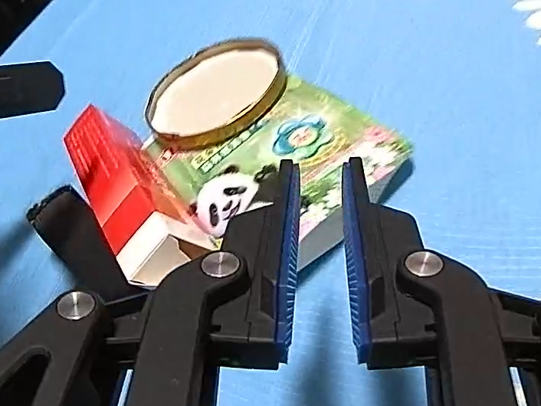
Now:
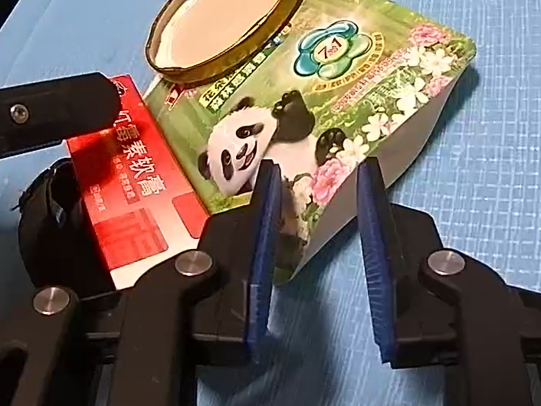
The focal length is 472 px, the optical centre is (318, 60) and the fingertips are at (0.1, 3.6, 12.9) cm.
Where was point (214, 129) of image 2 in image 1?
[204, 187]
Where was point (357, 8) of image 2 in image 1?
[325, 107]
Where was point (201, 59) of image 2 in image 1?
[196, 130]
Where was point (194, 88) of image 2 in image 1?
[187, 152]
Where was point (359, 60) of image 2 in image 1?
[325, 147]
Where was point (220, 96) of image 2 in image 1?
[210, 162]
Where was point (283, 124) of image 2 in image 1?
[262, 188]
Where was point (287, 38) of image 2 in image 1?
[268, 123]
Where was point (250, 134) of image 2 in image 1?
[235, 193]
